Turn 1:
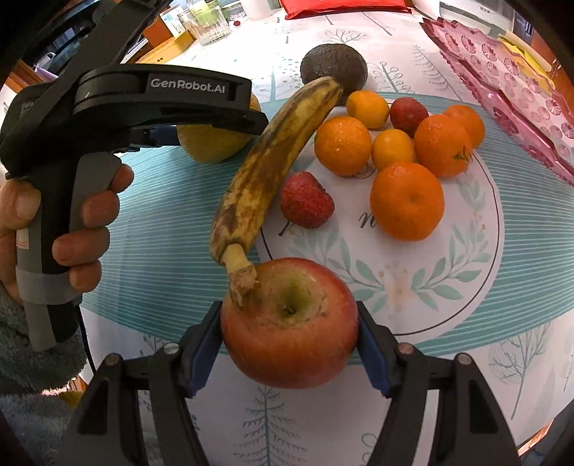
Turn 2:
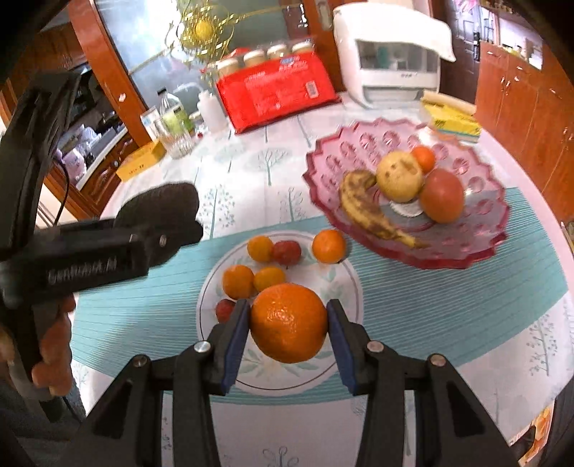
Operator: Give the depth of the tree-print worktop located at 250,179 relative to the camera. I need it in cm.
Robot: 38
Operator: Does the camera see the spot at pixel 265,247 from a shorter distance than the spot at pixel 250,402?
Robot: No.
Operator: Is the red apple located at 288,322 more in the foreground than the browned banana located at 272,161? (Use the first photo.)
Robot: Yes.
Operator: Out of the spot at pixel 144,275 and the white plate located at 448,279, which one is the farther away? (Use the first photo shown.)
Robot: spot at pixel 144,275
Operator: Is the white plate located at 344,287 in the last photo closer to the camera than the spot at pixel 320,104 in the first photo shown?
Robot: No.
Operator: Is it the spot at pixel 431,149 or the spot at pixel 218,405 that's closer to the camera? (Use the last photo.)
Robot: spot at pixel 218,405
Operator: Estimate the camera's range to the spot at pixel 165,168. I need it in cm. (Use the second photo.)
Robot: 51
